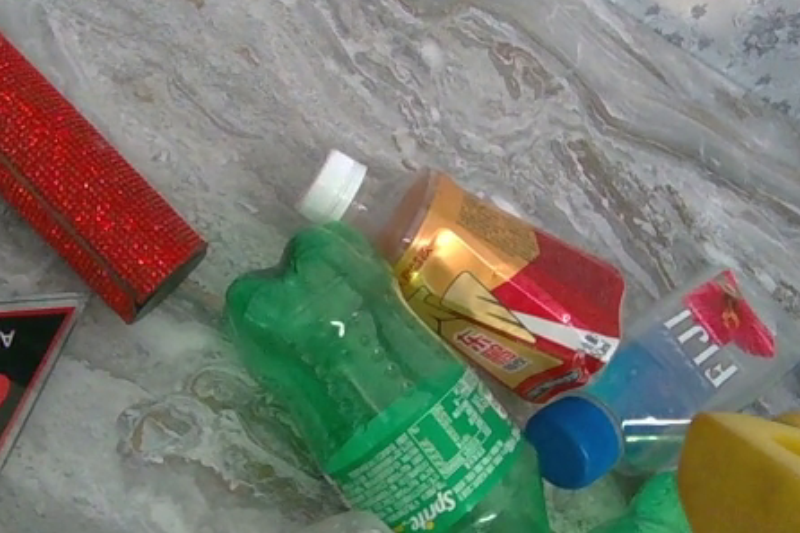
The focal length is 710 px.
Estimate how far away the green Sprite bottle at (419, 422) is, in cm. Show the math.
True size ≈ 5.6 cm
Edges: (339, 490), (475, 377)
Size in pixels = √((475 - 339)² + (490 - 377)²) = 177 px
Depth = focal length · true size / size in pixels = 710 · 5.6 / 177 = 22.5 cm
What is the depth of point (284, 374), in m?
0.228
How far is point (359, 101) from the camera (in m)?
0.361
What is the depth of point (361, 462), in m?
0.216
